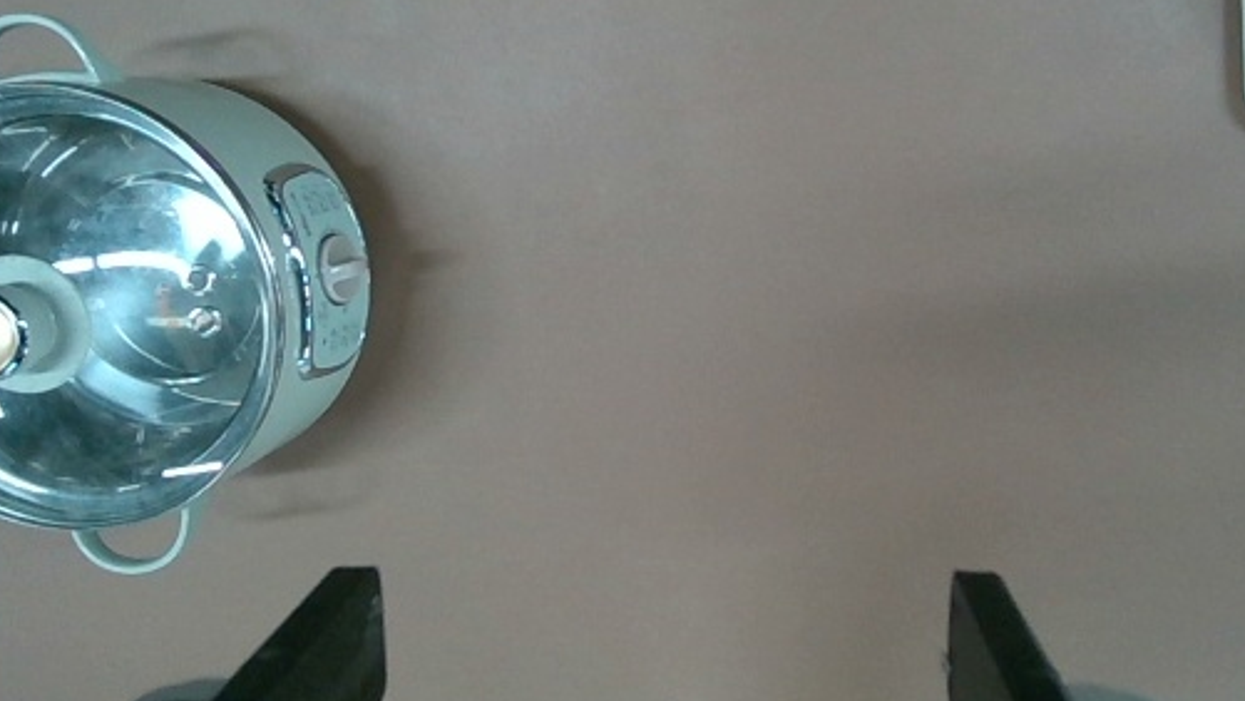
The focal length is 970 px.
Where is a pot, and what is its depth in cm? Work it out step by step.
Pixel: (147, 267)
Edge pixels: (7, 519), (211, 85)
Size in the image = √((211 − 7)² + (519 − 85)²) = 480 px
Actual size ≈ 26.6 cm
Distance = focal length × actual size / size in the image = 970 × 26.6 / 480 = 53.8 cm
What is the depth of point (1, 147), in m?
0.508
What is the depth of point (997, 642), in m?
0.127
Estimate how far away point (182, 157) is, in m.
0.499
